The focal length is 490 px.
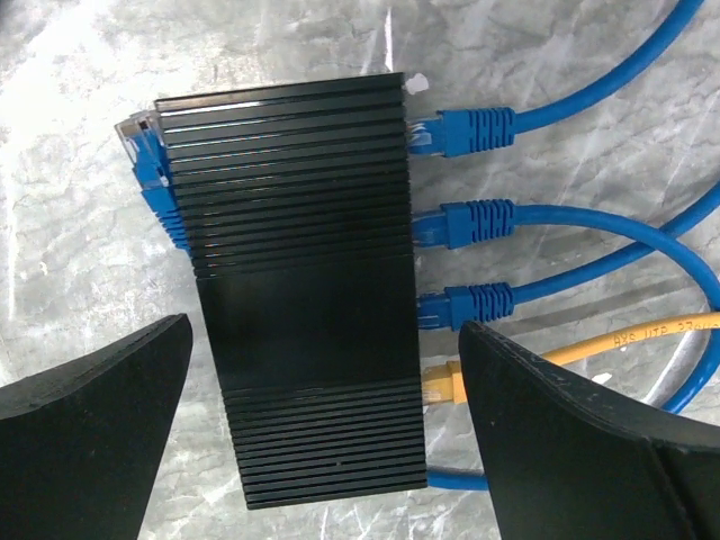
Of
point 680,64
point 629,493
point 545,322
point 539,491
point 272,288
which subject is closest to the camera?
point 629,493

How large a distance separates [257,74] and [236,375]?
0.310 feet

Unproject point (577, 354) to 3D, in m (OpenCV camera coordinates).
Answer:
(0.085, 0.033, 0.191)

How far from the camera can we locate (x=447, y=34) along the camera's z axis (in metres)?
0.152

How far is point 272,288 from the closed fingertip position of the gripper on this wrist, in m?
0.020

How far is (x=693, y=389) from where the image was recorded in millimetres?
206

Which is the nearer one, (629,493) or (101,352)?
(629,493)

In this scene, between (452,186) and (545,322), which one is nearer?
(452,186)

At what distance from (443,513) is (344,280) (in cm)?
14.3

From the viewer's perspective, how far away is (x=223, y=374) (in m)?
0.151

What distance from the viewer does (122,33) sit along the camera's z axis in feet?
0.468

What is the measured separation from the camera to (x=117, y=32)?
0.467ft

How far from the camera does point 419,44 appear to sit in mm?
153

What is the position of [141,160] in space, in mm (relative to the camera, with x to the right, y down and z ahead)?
(-62, -31, 135)

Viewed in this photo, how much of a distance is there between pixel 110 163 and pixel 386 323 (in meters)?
0.103

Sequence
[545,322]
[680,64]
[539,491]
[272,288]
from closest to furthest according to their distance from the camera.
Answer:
[539,491] < [272,288] < [680,64] < [545,322]

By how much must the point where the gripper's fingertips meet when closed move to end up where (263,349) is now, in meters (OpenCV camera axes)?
(-0.018, 0.006, 0.000)

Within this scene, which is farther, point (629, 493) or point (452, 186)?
point (452, 186)

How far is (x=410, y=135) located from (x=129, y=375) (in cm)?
9.5

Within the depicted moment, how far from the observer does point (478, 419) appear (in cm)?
12.9

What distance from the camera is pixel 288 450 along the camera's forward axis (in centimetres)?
16.2

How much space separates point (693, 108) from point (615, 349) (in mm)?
94

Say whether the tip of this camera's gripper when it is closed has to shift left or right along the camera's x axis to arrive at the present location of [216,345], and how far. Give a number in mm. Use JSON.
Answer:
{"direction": "left", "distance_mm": 33}

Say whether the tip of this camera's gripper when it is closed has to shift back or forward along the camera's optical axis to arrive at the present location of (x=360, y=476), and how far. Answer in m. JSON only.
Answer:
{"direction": "forward", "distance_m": 0.020}

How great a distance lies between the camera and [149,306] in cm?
17.4

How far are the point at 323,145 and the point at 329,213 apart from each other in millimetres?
19

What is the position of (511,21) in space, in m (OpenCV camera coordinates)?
(0.047, -0.078, 0.153)
